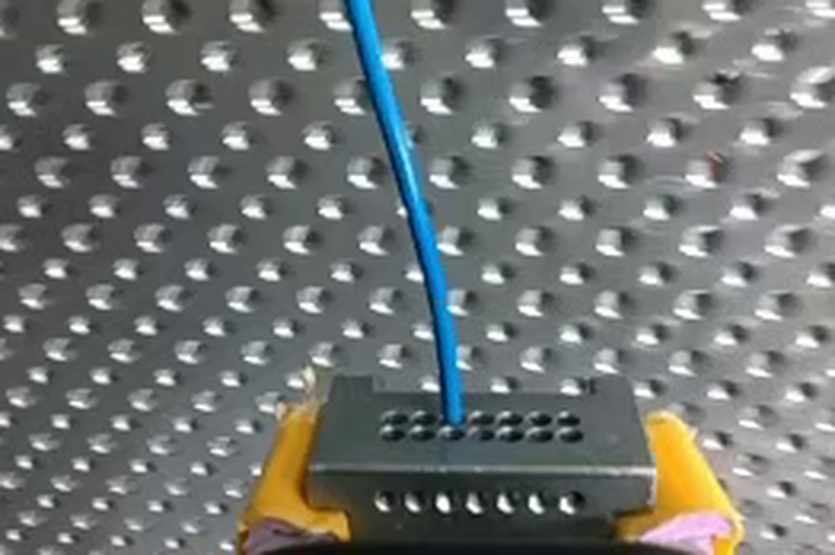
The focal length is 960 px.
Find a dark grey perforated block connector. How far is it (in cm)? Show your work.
Position in the image: (533, 473)
Opposite edges: (313, 457), (648, 457)
Size in the image = 648 − 313 = 335 px
Physical size ≈ 3.9 cm
Distance = focal length × physical size ÷ size in the image = 960 × 3.9 ÷ 335 = 11.2 cm
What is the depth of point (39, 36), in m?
0.219
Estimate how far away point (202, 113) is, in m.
0.227
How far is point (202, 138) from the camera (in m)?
0.231
